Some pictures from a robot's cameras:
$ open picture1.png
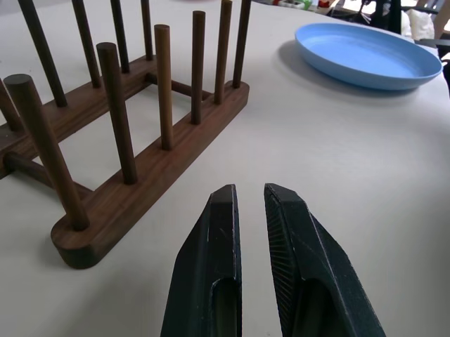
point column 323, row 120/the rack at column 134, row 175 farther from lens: point column 323, row 120
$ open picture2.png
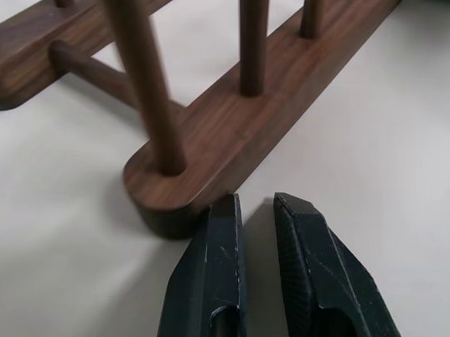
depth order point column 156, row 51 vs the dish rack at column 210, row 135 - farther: the dish rack at column 210, row 135
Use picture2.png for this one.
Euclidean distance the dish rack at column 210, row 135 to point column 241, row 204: 26 millimeters
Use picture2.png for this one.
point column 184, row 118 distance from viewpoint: 103 millimeters
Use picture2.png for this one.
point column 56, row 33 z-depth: 144 millimeters
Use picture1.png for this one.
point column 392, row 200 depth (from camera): 202 millimeters
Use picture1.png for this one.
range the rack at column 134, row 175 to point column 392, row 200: 182 millimeters
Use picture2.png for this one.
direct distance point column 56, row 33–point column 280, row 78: 101 millimeters
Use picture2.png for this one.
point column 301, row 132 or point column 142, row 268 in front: point column 142, row 268
